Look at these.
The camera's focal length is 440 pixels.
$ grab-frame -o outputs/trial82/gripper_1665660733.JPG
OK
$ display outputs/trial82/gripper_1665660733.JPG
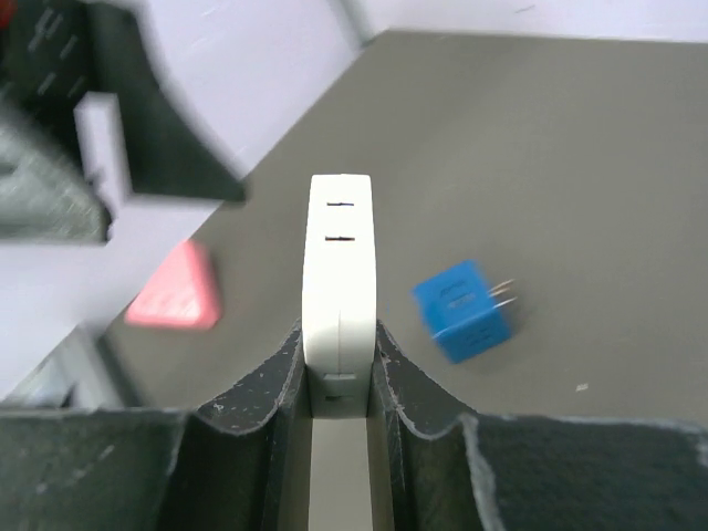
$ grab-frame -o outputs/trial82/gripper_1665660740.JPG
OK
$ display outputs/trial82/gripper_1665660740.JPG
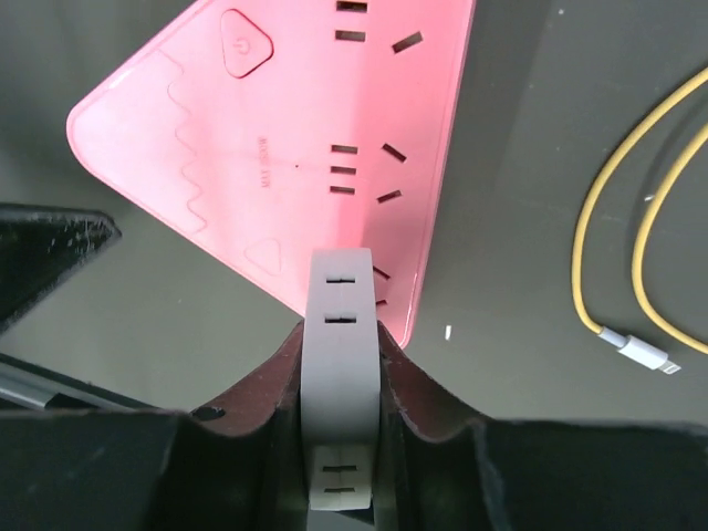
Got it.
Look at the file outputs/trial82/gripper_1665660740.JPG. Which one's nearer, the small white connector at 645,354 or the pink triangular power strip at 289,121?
the pink triangular power strip
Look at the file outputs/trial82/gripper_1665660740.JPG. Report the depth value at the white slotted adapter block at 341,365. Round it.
9 cm
